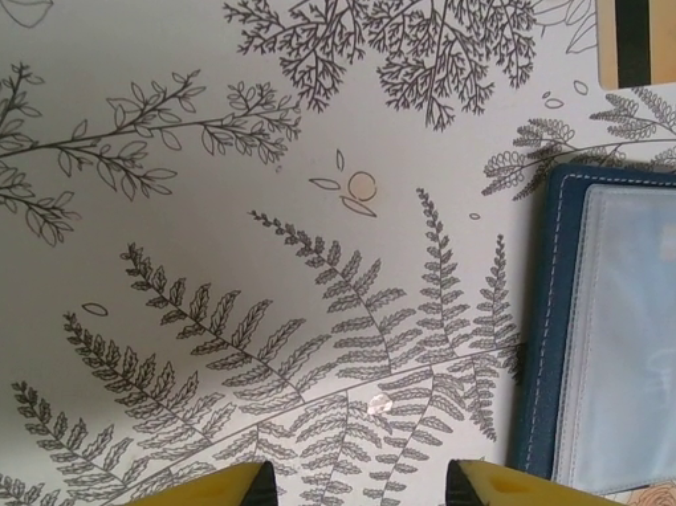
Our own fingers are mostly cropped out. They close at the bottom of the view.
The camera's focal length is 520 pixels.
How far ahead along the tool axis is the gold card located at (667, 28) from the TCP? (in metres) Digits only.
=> 0.103
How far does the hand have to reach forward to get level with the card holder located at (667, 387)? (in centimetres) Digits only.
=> 6.4
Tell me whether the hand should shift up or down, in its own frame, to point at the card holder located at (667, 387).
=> down
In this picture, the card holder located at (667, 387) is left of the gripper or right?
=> right
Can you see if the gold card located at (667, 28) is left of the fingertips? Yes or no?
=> No.
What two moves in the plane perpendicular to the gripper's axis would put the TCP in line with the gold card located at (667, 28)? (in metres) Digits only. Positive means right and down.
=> (0.092, -0.077)
